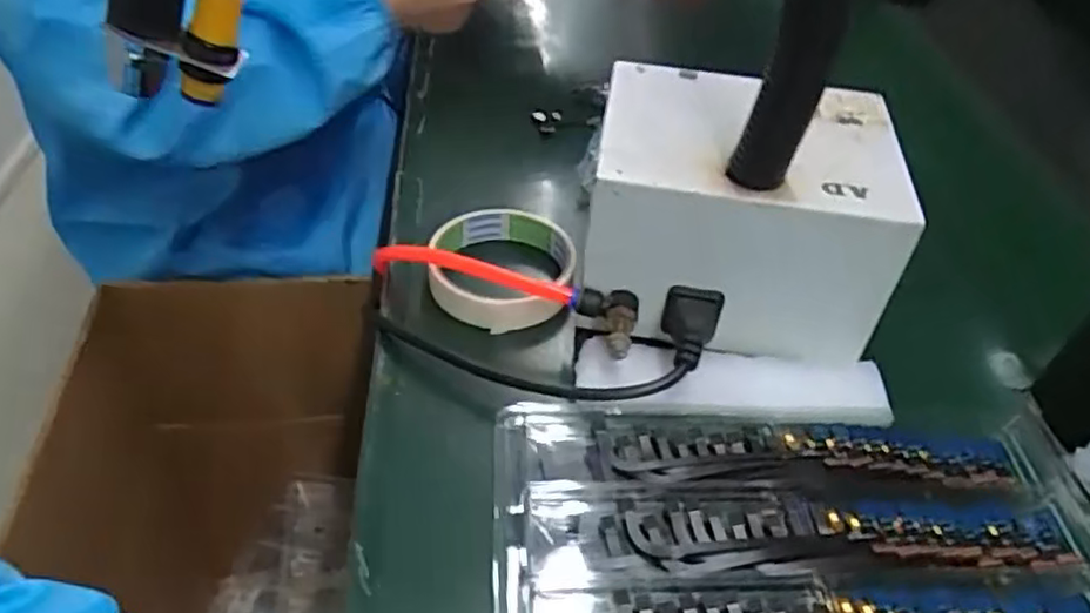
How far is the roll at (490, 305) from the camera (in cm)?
45.8
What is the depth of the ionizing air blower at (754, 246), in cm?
42.7
